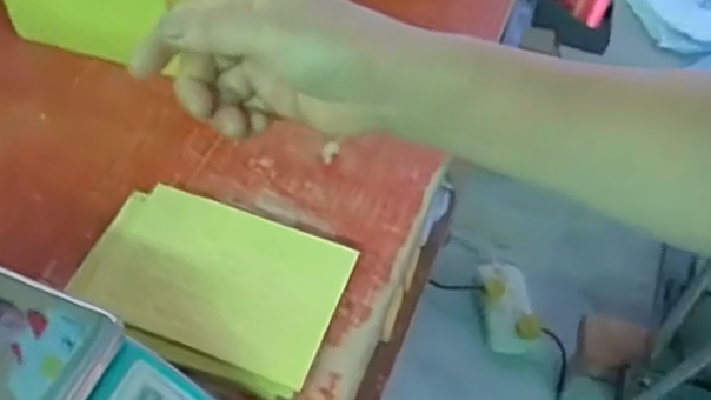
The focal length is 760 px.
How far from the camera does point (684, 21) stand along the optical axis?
7.631ft

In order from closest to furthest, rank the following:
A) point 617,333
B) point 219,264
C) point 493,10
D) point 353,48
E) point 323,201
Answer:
point 353,48, point 219,264, point 323,201, point 493,10, point 617,333

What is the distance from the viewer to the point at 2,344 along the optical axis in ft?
1.189

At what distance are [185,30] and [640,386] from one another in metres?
1.100

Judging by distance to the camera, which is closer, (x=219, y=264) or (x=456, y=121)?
(x=456, y=121)

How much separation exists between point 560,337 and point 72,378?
128.9 cm

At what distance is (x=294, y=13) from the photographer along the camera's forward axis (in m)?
0.359

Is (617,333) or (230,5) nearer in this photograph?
(230,5)

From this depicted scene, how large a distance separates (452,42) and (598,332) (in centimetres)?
121.5

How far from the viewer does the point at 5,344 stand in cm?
36.3

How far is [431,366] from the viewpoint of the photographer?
1.407m

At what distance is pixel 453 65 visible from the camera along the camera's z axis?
1.226ft

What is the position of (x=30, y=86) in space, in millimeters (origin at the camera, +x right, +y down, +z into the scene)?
(-268, -94, 614)

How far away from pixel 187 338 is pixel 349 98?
0.641 feet

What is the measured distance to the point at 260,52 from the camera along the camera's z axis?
0.362 meters

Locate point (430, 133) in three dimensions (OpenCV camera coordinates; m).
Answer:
(0.037, -0.033, 0.386)

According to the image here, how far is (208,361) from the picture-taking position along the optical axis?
46.7 cm

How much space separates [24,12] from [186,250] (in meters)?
0.285

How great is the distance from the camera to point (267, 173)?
58.6cm

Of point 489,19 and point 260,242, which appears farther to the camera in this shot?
point 489,19

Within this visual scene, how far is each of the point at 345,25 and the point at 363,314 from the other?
0.745 feet

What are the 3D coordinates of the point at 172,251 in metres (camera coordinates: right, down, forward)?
(-0.124, 0.034, 0.506)

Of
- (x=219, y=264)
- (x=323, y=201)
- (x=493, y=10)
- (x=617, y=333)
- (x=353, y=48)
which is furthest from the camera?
(x=617, y=333)
